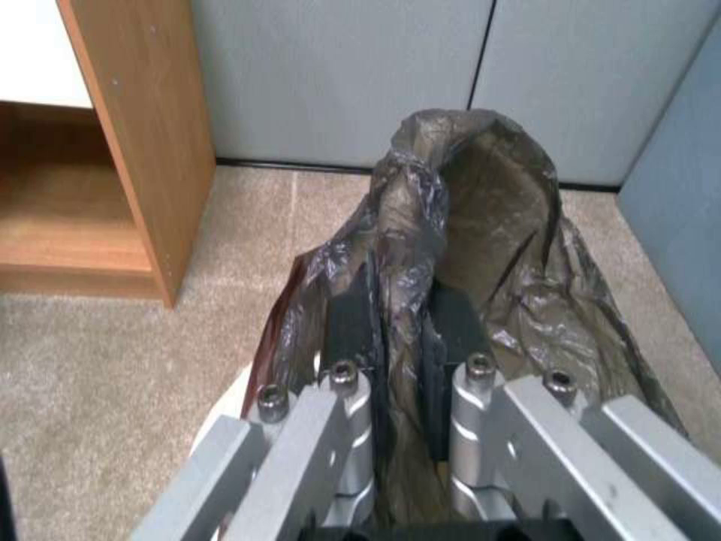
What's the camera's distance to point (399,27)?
Depth: 70.0 cm.
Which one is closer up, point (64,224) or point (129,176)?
Point (129,176) is the nearer one.
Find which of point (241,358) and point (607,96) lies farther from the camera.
Point (607,96) sits farther back.
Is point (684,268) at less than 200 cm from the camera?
yes
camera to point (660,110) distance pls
Looks like 80.1 cm.
